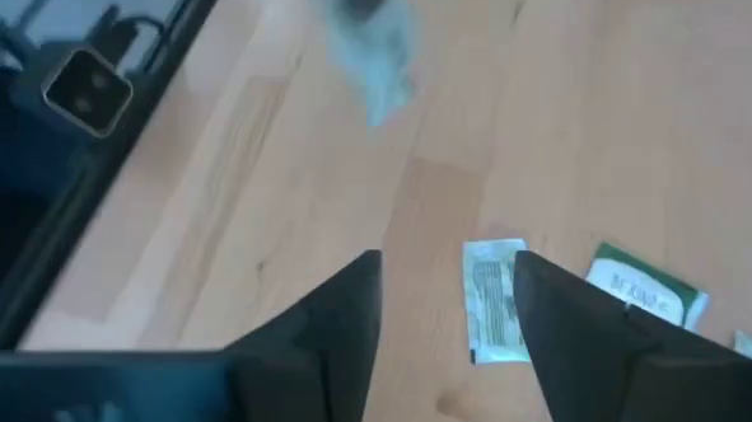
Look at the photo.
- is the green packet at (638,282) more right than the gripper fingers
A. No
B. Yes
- B
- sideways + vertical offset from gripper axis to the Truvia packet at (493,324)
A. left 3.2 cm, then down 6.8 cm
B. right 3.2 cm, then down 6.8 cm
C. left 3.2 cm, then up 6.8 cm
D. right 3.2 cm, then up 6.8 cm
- B
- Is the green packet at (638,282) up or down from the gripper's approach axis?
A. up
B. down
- B
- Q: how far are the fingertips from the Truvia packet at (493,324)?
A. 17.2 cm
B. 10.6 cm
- B
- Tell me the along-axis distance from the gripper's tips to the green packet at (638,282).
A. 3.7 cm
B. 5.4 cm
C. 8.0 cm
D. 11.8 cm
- C
